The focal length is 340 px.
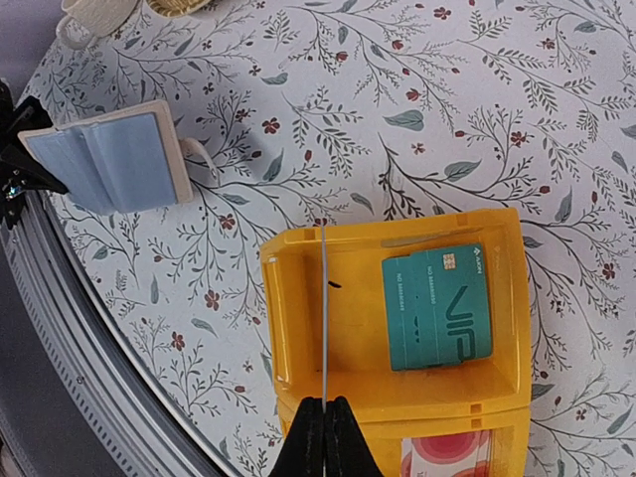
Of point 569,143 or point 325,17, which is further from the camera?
point 325,17

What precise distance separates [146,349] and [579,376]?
1.378 feet

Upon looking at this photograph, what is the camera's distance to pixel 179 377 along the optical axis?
0.305 m

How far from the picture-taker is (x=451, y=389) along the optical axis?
19.1cm

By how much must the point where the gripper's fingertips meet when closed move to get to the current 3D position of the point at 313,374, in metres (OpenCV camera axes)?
(-0.006, 0.058, 0.163)

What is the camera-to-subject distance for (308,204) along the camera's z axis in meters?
0.282

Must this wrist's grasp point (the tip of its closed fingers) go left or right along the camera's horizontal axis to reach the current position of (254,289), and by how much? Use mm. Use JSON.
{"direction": "left", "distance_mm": 58}

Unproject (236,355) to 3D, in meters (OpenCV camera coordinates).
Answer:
(-0.076, 0.108, 0.290)

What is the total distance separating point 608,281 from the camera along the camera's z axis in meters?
0.211

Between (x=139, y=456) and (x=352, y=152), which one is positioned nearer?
(x=352, y=152)

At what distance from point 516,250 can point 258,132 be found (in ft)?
0.774

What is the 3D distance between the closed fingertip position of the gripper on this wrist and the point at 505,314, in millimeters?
144

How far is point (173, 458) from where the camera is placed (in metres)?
0.303

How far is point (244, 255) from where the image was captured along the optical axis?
29.4 centimetres

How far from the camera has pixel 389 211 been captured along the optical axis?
0.265 metres

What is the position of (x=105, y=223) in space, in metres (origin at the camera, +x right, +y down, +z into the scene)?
(-0.252, -0.016, 0.345)

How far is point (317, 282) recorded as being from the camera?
0.272 m

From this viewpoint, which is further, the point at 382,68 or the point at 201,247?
the point at 201,247

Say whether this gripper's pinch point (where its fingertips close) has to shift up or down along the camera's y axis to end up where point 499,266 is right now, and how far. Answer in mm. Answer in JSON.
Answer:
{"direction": "up", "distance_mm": 34}

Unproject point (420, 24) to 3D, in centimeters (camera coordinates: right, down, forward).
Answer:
(9.6, -20.0, 26.7)

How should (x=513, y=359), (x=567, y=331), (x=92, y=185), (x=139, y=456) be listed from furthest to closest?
1. (x=139, y=456)
2. (x=92, y=185)
3. (x=567, y=331)
4. (x=513, y=359)

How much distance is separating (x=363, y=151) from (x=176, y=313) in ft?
0.765

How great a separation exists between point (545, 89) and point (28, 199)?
69.9 cm

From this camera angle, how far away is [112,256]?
33.9 centimetres

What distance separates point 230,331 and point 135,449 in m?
0.227

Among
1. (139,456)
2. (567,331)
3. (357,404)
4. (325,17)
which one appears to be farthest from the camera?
(139,456)

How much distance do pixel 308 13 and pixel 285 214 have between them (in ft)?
0.695
